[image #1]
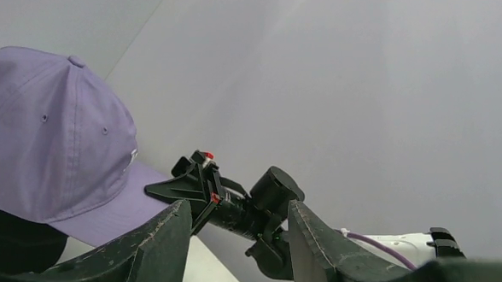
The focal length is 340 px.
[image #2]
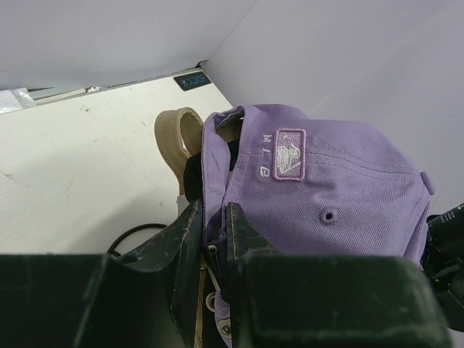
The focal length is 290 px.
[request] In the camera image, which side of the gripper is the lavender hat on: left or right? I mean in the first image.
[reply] left
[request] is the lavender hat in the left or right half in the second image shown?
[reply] right
